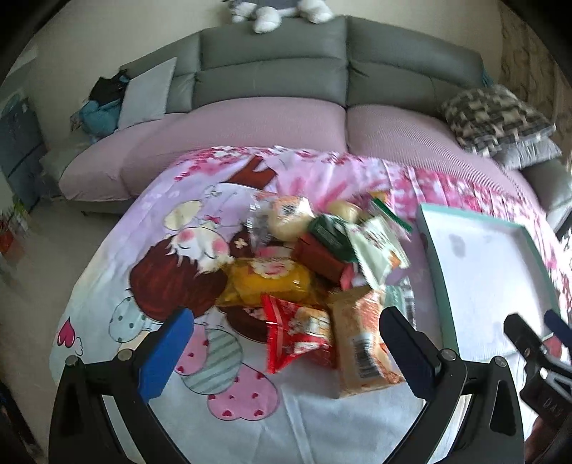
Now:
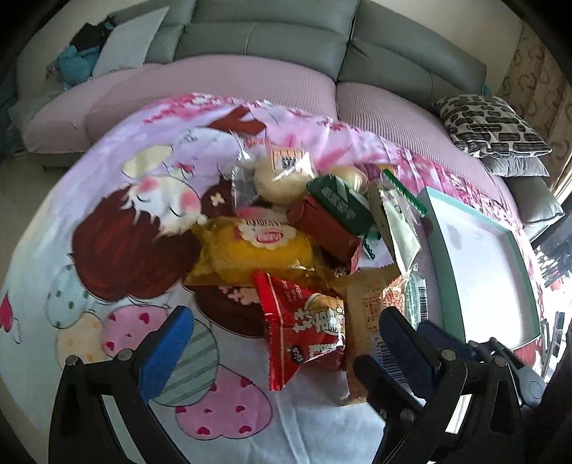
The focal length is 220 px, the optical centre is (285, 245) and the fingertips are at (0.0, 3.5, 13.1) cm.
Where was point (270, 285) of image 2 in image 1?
[271, 303]
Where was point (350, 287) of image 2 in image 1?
[336, 302]
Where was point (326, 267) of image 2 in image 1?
[322, 288]
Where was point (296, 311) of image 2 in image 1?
[289, 320]
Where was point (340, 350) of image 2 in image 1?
[324, 348]
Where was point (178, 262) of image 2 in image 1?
[212, 292]
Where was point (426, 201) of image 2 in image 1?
[421, 218]
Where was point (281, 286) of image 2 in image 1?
[280, 304]
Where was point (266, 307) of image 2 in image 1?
[268, 318]
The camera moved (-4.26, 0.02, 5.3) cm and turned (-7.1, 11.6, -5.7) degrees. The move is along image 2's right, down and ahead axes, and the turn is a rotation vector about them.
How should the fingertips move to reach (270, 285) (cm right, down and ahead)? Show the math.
Match in image 1: (271, 303)
Lens distortion: small
With the camera's turn undone = (271, 303) rotated by (7.1, -11.6, 5.7) degrees = (221, 272)
Shift in x = 221 - 270 = -49 px
Pixels from centre = 221 - 285 = -64 px
Depth = (focal length * move right - pixels from centre * move ahead) / shift = (220 * (-4.26) - (-64) * 5.3) / (-49) = (-937.2 - (-339.2)) / (-49) = -598 / (-49) = 12.2 cm
Right of the camera = (x - centre x) * depth / focal length = (270 - 285) * 12.2 / 220 = -0.8 cm
Down from the camera = (y - centre y) * depth / focal length = (285 - 245) * 12.2 / 220 = 2.2 cm
From the fingertips = (right, down, depth) - fingertips = (-0.8, 2.2, 12.2) - (0.0, 3.5, 13.1) = (-0.8, -1.3, -0.9) cm
Is that point where the fingertips would close? maybe
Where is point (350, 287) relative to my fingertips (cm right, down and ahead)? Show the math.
Match in image 1: (336, 302)
Lens distortion: small
With the camera's turn undone = (336, 302) rotated by (7.1, -11.6, 5.7) degrees = (286, 275)
Shift in x = 286 - 350 = -64 px
Pixels from centre = 286 - 285 = 1 px
Depth = (focal length * move right - pixels from centre * move ahead) / shift = (220 * (-4.26) - 1 * 5.3) / (-64) = (-937.2 - 5.3) / (-64) = -942.5 / (-64) = 14.7 cm
Right of the camera ~ 4.6 cm
Down from the camera ~ 2.9 cm
From the fingertips = (right, down, depth) - fingertips = (4.6, 2.9, 14.7) - (0.0, 3.5, 13.1) = (4.6, -0.6, 1.6) cm
Is that point where the fingertips would close? no
